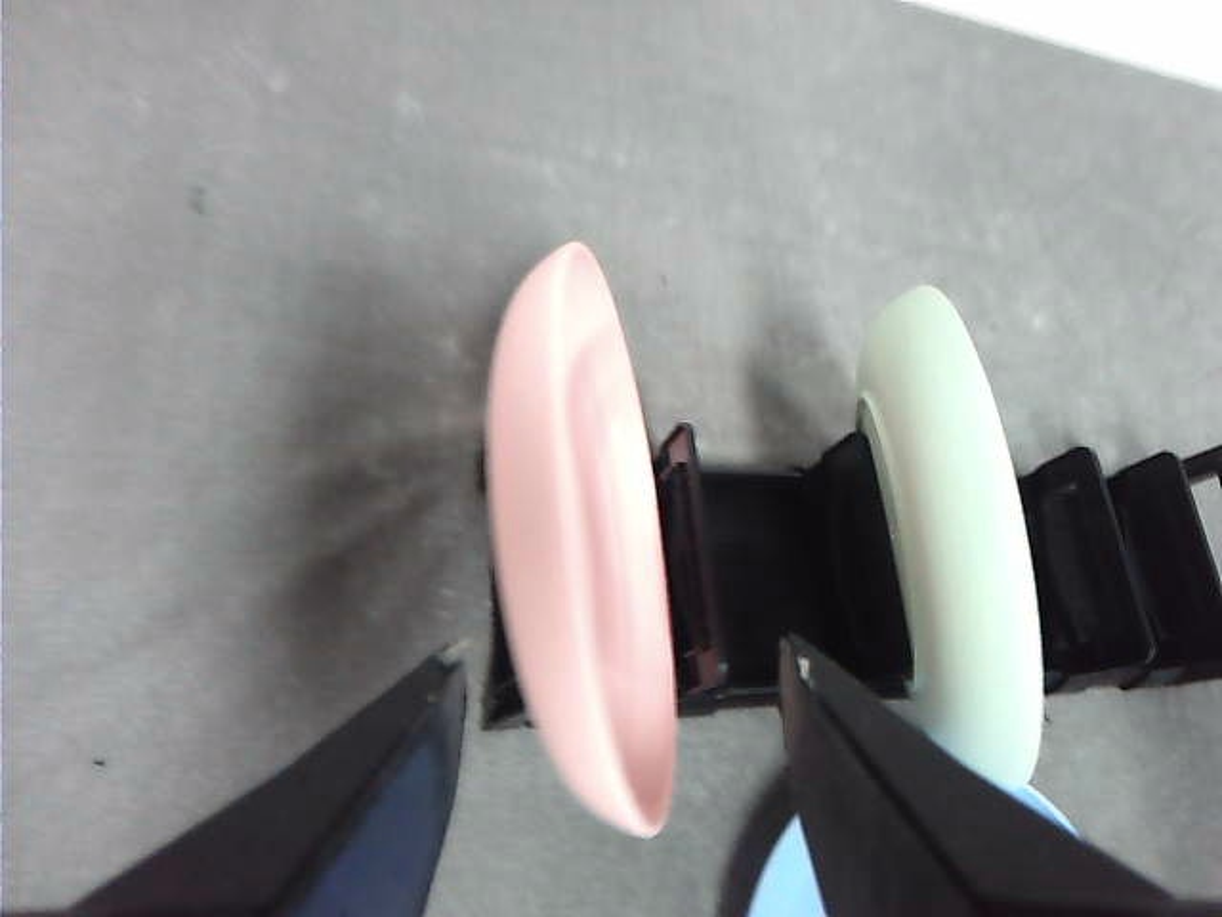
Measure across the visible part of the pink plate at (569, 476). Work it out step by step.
Physical size ≈ 17.3 cm
Edges: (546, 259), (605, 819)
Apparent size = √((605 - 546)² + (819 - 259)²) = 563 px
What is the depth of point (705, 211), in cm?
51.1
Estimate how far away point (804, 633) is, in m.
0.417
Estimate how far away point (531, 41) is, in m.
0.517
